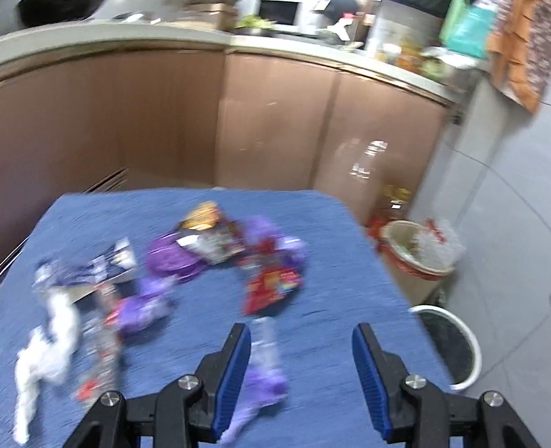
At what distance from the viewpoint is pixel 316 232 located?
1.441ft

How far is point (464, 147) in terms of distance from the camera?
29.67 inches

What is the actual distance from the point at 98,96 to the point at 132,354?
1.775 ft

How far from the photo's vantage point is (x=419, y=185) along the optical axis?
3.434 feet

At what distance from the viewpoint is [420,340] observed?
0.282 meters

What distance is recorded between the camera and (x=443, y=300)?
81.6 cm

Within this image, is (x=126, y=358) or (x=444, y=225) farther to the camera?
(x=444, y=225)

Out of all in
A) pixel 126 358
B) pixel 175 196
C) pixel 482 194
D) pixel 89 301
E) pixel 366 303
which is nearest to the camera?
pixel 126 358

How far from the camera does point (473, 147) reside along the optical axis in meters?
0.741

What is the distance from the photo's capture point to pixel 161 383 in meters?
0.207

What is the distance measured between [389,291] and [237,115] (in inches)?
39.01

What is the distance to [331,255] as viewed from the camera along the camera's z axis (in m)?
0.399

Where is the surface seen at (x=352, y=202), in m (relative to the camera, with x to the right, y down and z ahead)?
(0.337, -0.098, 1.179)

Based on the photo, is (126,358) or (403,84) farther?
(403,84)

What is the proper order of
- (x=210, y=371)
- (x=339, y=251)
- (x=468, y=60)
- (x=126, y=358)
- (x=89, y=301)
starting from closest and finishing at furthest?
1. (x=210, y=371)
2. (x=126, y=358)
3. (x=89, y=301)
4. (x=339, y=251)
5. (x=468, y=60)

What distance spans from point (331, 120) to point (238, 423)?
1.046 metres

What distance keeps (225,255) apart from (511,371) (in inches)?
26.12

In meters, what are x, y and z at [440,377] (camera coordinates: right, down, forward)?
(0.190, 0.174, 0.238)

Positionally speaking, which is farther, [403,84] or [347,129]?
[347,129]

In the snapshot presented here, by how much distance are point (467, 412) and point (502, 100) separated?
40.01 inches

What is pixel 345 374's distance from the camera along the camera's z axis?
9.48 inches

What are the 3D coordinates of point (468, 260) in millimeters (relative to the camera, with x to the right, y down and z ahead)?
(644, 107, 750)

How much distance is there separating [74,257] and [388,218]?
41.48 inches
